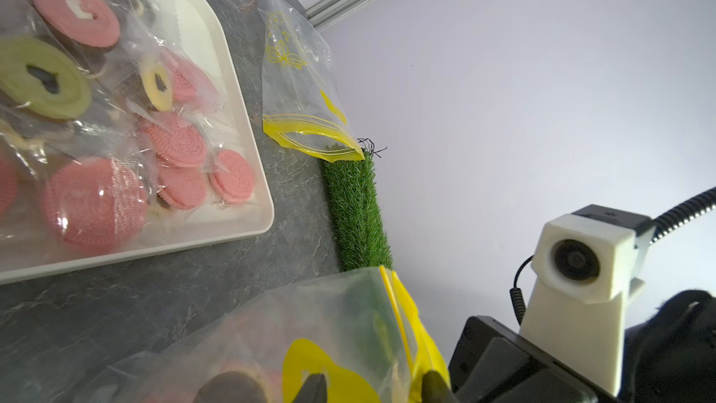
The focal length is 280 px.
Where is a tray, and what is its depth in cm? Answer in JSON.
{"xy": [205, 228], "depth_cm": 22.5}
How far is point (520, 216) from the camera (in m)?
0.618
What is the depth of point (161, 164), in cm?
18.8
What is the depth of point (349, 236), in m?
0.448
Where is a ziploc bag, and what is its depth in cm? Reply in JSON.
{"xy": [305, 122], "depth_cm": 36.5}
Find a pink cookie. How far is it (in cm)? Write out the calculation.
Pixel: (233, 181)
Edge pixels: (224, 201), (241, 155)
Size in the image = √((241 - 224)² + (201 - 155)²) = 49 px
Actual size ≈ 4.8 cm
Distance = focal length · actual size / size in the image = 280 · 4.8 / 49 = 27.4 cm
